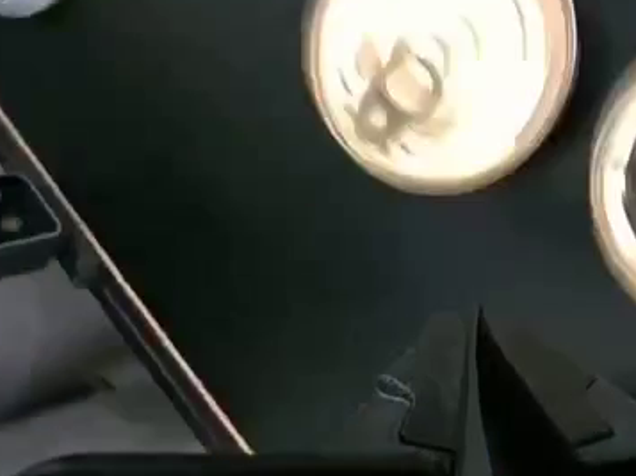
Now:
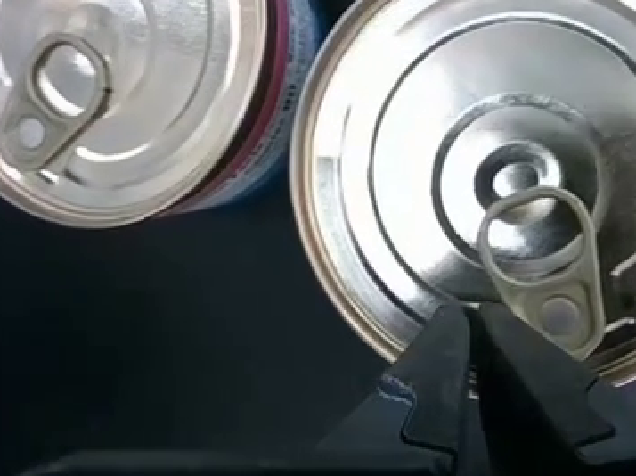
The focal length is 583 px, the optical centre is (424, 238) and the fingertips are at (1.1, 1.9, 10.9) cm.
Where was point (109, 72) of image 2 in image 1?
[442, 87]
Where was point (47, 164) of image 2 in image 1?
[387, 137]
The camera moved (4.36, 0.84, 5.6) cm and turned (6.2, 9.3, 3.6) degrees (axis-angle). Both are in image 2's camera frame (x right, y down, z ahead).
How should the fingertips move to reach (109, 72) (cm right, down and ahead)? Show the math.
Match in image 1: (442, 87)
Lens distortion: small
Corrected for the turn = (442, 87) rotated by (-6.2, -9.3, -3.6) degrees = (340, 154)
Shift in x = 340 - 109 = 231 px
Pixels from centre = 340 - 424 = -84 px
Depth = (focal length * move right - pixels from centre * move ahead) / shift = (583 * 4.36 - (-84) * 5.6) / 231 = (2541.88 - (-470.4)) / 231 = 3012.28 / 231 = 13.0 cm
Right of the camera = (x - centre x) * depth / focal length = (109 - 424) * 13.0 / 583 = -7.0 cm
Down from the camera = (y - centre y) * depth / focal length = (72 - 238) * 13.0 / 583 = -3.7 cm
From the fingertips = (right, down, depth) - fingertips = (-7.0, -3.7, 13.0) - (1.1, 1.9, 10.9) = (-8.1, -5.6, 2.1) cm
If I closed now, would that point be between the fingertips? no
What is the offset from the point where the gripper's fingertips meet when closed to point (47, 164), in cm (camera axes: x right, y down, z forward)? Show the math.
Match in image 1: (387, 137)
Lens distortion: small
Corrected for the turn = (387, 137) rotated by (-6.2, -9.3, -3.6) degrees = (287, 205)
Shift in x = 287 - 47 = 240 px
Pixels from centre = 287 - 424 = -137 px
Depth = (focal length * move right - pixels from centre * move ahead) / shift = (583 * 4.36 - (-137) * 5.6) / 240 = (2541.88 - (-767.2)) / 240 = 3309.08 / 240 = 13.8 cm
Right of the camera ≈ -9.1 cm
Down from the camera ≈ -1.8 cm
From the fingertips = (right, down, depth) - fingertips = (-9.1, -1.8, 13.8) - (1.1, 1.9, 10.9) = (-10.2, -3.7, 2.9) cm
If I closed now, would that point be between the fingertips? no
